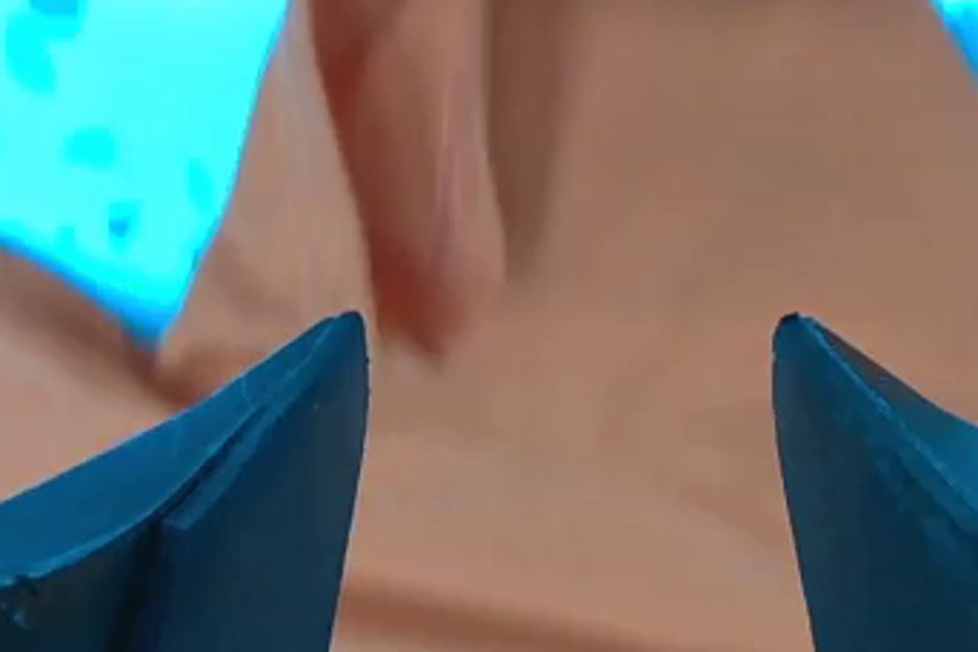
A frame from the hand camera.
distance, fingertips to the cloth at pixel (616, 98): 3 in.
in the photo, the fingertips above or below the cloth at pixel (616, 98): Below.
